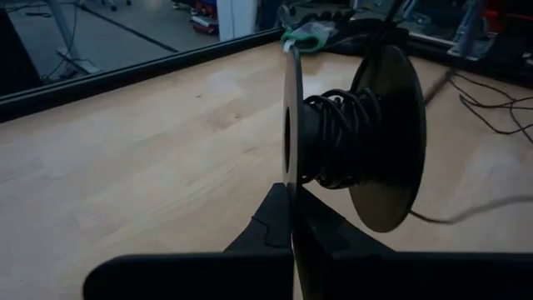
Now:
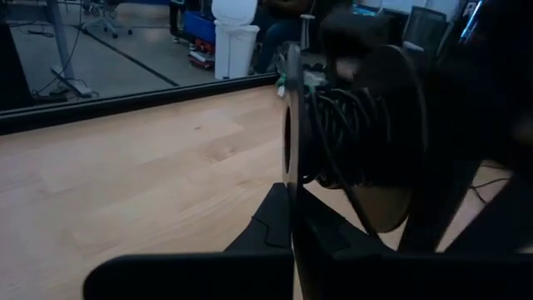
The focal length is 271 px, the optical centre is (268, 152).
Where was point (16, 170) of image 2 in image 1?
[15, 157]
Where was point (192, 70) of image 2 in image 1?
[196, 36]
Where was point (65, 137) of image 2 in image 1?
[62, 118]
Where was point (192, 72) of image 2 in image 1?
[196, 38]
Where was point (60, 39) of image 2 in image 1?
[59, 18]
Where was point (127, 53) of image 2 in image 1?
[129, 26]
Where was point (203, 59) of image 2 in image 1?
[206, 23]
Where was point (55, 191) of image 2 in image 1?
[56, 176]
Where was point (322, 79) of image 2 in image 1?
[332, 28]
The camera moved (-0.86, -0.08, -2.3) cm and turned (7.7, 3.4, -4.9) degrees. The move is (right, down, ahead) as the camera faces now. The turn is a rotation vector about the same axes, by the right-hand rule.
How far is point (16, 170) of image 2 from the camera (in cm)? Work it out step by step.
Same point in image 1: (15, 157)
Lens distortion: small
With the camera's turn undone = (15, 157) rotated by (-7.7, -3.4, 4.9) degrees = (-20, 171)
Disparity in x = -20 - 16 = -36 px
Pixels from centre = -20 - 268 = -288 px
Depth = (focal length * move right - pixels from centre * move ahead) / disparity = (271 * (-0.86) - (-288) * (-2.3)) / (-36) = (-233.06 - 662.4) / (-36) = -895.46 / (-36) = 24.9 cm
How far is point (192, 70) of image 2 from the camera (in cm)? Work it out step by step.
Same point in image 1: (196, 36)
Lens distortion: small
With the camera's turn undone = (196, 36) rotated by (-7.7, -3.4, 4.9) degrees = (191, 69)
Disparity in x = 191 - 192 = -1 px, too small to triangulate
Estimated depth ≈ 312.9 cm
